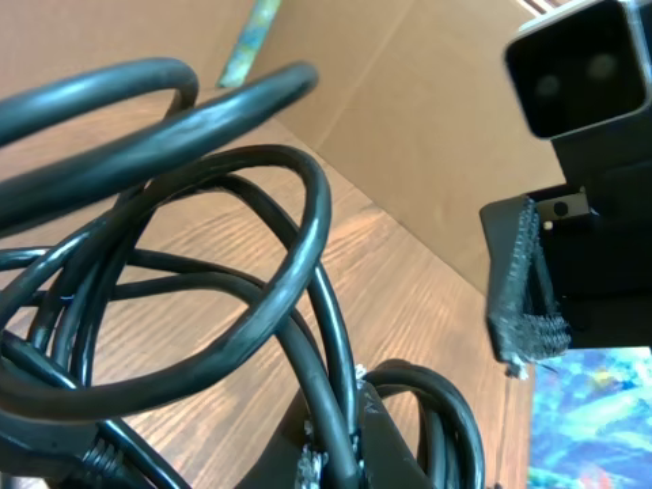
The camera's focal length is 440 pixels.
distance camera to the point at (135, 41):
63.8 centimetres.
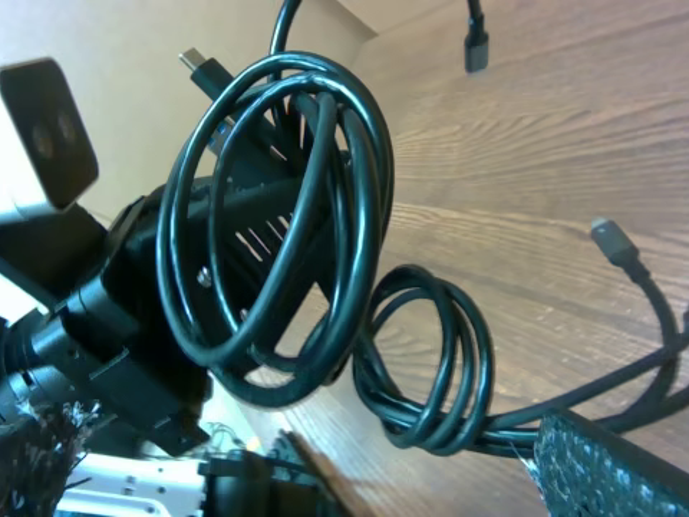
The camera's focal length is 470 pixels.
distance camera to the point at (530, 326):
43.2 centimetres.
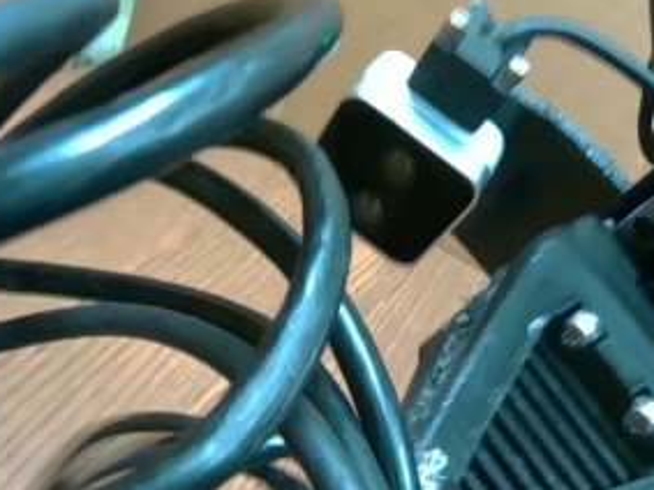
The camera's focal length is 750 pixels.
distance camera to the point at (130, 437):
51.4 centimetres.
